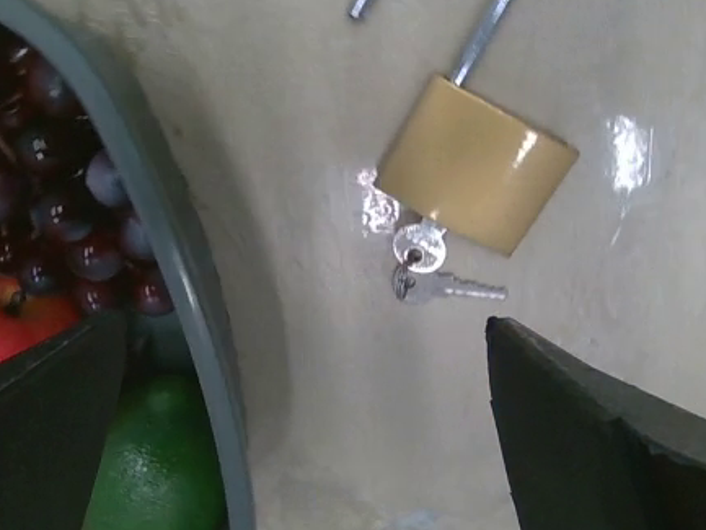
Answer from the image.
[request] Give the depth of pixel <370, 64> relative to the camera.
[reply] 220 millimetres
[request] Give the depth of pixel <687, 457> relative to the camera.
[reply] 73 millimetres
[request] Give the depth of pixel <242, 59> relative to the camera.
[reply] 223 millimetres
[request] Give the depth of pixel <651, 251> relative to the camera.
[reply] 239 millimetres
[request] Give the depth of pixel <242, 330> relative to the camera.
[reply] 271 millimetres
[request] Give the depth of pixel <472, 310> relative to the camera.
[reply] 257 millimetres
